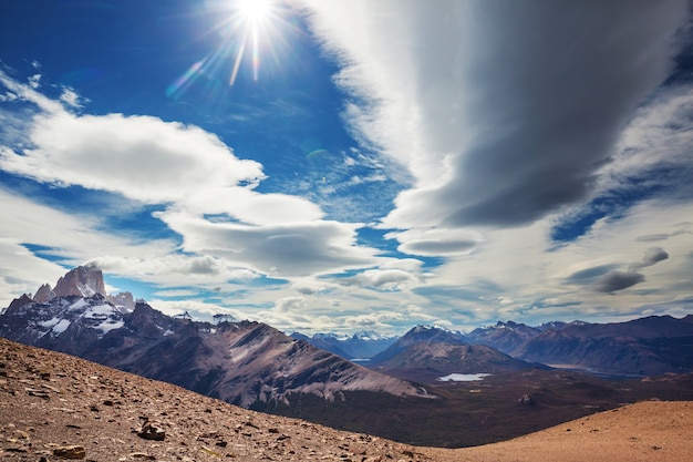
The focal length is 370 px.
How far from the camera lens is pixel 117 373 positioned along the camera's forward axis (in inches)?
1031

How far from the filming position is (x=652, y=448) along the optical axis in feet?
99.1

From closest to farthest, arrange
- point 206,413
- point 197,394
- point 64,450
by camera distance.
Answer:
point 64,450 < point 206,413 < point 197,394

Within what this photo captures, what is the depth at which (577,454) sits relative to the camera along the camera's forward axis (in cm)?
2916

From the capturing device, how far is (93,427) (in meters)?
13.5

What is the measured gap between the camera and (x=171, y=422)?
16.5 meters

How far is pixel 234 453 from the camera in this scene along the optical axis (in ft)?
49.1

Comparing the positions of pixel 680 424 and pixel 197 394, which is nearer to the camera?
pixel 197 394

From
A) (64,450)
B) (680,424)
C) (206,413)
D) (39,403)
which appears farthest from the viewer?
(680,424)

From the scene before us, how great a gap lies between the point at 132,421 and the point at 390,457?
13.2m

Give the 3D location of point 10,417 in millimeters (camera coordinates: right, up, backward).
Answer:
(-11120, -6155, -12258)

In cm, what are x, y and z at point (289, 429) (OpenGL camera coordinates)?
(-339, -1180, -2205)

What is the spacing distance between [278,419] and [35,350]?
16.1 m

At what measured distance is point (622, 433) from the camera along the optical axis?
37.2 metres

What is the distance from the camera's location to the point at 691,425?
120ft

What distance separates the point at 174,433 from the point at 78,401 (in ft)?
14.8

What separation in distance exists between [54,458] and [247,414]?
14997 millimetres

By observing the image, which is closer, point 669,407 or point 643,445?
point 643,445

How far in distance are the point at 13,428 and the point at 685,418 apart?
54.8 m

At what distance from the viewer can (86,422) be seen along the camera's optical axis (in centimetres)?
1376

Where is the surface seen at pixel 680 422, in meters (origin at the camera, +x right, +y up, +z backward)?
(34.19, -19.62, -37.94)

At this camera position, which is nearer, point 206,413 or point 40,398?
point 40,398

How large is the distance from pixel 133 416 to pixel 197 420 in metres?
3.23
